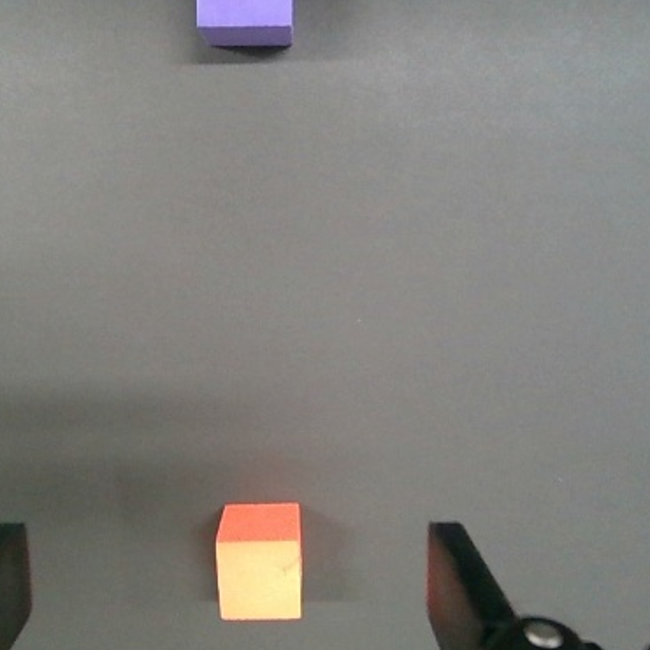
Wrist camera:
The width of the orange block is 6 centimeters.
